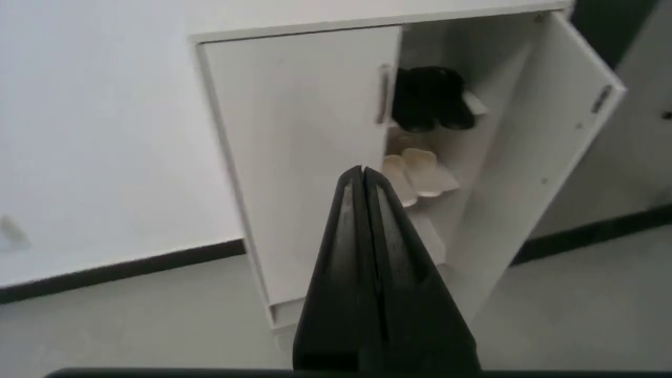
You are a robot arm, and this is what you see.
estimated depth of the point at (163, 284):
1048 mm
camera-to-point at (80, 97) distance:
687 mm
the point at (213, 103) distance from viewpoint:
442 mm
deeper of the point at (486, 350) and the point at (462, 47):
The point at (486, 350)
